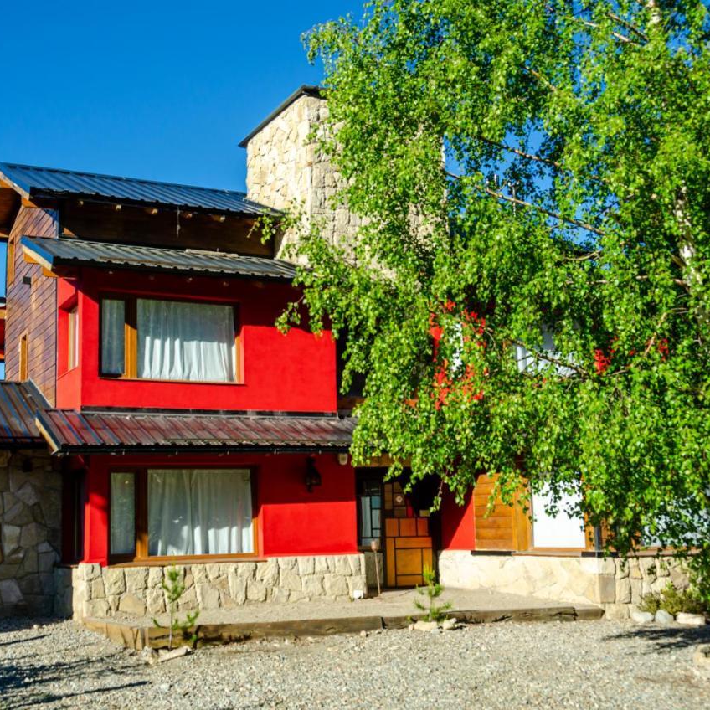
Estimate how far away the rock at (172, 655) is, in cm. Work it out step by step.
Edges: (157, 657), (192, 649)
Actual size ≈ 42.0 cm
Size in pixels = sqrt((192 - 157)^2 + (657 - 649)^2) = 36 px
Focal length ≈ 920 px
Depth = focal length * actual size / size in pixels = 920 * 42.0 / 36 = 1073.3 cm
